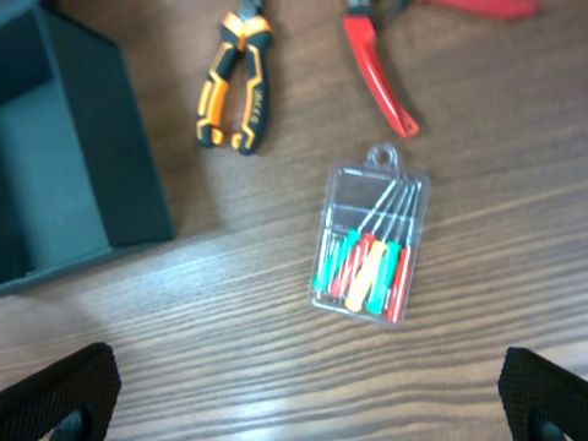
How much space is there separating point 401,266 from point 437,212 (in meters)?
0.05

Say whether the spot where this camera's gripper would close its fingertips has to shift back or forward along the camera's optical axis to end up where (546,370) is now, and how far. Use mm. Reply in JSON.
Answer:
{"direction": "back", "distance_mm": 19}

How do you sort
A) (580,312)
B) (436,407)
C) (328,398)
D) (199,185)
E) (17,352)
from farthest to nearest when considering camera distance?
(17,352)
(199,185)
(328,398)
(436,407)
(580,312)

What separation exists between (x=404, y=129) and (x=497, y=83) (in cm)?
7.2

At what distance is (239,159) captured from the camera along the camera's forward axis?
0.33m

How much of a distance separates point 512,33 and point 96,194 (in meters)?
0.30

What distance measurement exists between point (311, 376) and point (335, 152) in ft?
0.58

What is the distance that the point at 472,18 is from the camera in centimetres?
27.2

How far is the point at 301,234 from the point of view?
31.4 centimetres

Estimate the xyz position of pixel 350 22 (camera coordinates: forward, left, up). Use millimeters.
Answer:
(282, -41, 142)

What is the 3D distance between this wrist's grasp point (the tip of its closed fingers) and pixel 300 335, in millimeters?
231

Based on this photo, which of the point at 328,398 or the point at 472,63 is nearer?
the point at 472,63

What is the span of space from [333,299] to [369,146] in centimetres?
12.0

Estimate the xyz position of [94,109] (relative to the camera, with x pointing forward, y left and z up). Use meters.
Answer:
(0.292, 0.144, 0.080)

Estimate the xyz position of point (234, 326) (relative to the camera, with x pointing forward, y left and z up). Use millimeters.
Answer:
(334, 49, -88)

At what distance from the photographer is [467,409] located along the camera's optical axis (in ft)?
0.94

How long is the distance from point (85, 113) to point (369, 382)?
287 millimetres

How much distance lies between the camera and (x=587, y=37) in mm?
253

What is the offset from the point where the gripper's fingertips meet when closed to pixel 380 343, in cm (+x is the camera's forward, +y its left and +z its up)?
(20.6, -6.3, -5.9)

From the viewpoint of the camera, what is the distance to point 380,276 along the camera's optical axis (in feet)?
0.92

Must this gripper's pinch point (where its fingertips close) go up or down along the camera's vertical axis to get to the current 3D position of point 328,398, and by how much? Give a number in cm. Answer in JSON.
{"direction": "down", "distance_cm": 10.7}

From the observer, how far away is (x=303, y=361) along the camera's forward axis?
12.55 inches

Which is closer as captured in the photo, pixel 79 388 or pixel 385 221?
pixel 79 388

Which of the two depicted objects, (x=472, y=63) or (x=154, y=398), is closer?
(x=472, y=63)

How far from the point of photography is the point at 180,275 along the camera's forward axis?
0.35 metres

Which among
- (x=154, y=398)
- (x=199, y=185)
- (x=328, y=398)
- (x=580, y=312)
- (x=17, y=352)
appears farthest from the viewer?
(x=17, y=352)

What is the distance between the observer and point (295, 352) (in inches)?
12.60
